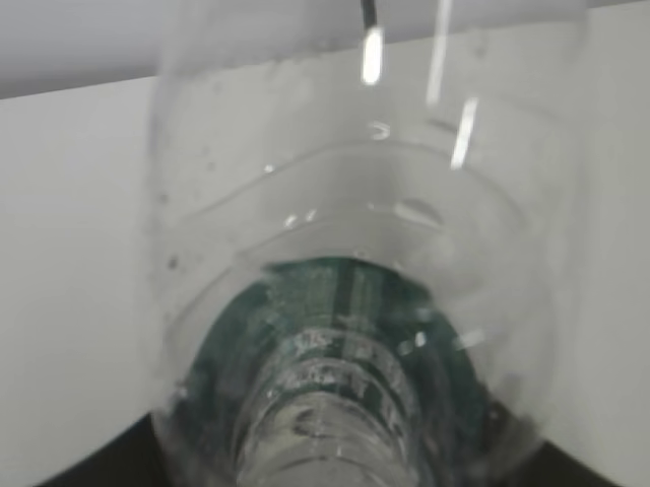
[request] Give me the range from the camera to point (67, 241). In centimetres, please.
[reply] 28.4
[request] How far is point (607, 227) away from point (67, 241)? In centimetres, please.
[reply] 28.0
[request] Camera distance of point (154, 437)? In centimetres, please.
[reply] 7.5
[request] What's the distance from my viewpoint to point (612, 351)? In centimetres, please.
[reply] 20.2
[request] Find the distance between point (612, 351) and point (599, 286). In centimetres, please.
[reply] 2.9
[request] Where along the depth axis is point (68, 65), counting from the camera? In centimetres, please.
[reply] 34.0
